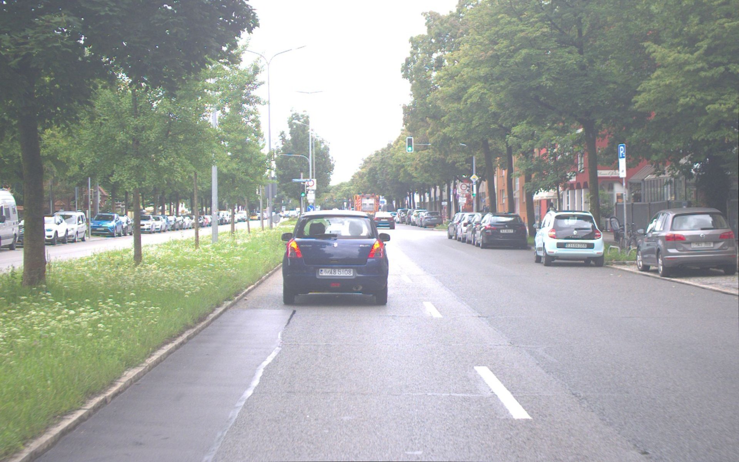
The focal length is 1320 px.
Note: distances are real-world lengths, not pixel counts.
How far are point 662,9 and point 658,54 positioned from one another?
5.97 meters

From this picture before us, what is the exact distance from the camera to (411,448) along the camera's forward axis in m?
8.30

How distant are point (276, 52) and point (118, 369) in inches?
1472

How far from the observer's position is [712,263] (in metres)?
29.9

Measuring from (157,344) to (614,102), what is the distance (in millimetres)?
37508

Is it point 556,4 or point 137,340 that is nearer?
point 137,340

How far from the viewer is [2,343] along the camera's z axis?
10176mm

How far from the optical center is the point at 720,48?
44966 mm

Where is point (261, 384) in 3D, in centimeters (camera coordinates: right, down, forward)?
(-92, 136, 1142)

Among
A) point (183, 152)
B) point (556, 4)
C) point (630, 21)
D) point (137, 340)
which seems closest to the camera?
point (137, 340)

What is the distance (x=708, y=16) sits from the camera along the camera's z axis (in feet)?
125

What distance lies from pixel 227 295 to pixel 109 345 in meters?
7.62

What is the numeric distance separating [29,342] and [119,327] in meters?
2.01

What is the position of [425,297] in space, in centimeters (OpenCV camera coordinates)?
(100, 120, 2245)

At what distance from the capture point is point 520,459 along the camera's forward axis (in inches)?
314

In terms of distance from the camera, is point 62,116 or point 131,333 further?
point 62,116

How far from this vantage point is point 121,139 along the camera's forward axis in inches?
1044

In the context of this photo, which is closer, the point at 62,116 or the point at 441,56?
the point at 62,116

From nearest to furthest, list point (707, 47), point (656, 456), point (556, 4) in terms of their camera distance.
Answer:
point (656, 456) < point (707, 47) < point (556, 4)

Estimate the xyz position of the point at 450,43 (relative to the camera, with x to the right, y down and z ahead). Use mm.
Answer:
(4547, -9949, 72328)

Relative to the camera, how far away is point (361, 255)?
1992cm

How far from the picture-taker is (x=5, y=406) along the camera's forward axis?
26.9 ft

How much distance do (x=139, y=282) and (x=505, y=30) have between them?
2656 centimetres
